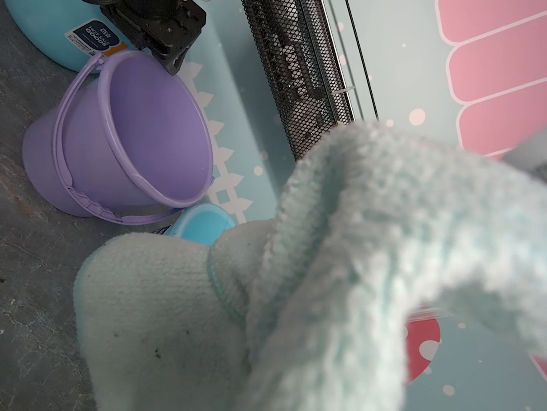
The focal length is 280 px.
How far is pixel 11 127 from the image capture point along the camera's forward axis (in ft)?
1.321

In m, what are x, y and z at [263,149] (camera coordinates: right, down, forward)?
(-0.022, -0.124, 0.666)

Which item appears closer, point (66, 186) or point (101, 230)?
point (66, 186)

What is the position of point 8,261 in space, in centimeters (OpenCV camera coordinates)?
(-32.1, 6.2, 37.5)

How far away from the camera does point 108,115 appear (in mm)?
318

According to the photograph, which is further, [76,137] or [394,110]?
[394,110]

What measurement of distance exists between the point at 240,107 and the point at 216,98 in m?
0.062

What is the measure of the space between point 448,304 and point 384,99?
0.577m

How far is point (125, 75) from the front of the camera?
39.9cm

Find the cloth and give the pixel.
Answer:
(334,291)

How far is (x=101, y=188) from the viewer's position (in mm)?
373

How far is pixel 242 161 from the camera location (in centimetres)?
68.9

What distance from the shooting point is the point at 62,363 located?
0.407 metres

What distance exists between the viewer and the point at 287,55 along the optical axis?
42.2 cm

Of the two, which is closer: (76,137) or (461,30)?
(76,137)

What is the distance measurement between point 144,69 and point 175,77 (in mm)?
52

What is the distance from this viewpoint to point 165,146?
1.641 feet

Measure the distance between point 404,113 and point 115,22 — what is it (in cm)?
49.8
